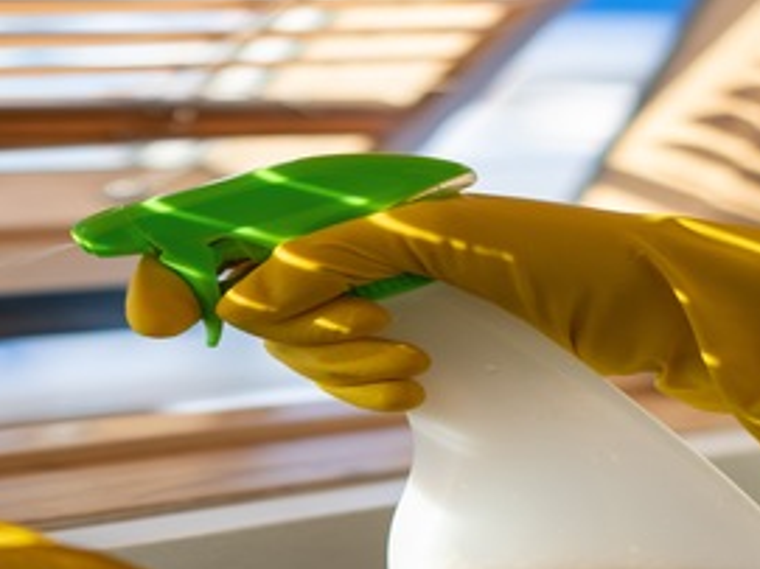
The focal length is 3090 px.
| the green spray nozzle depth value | 0.98 metres |
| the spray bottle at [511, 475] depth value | 0.98 metres |
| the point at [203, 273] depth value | 0.97 metres |
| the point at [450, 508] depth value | 0.98 metres |
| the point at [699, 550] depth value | 0.98 metres |
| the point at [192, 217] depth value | 0.98 metres |
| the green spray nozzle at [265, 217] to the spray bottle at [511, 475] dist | 0.11 metres |
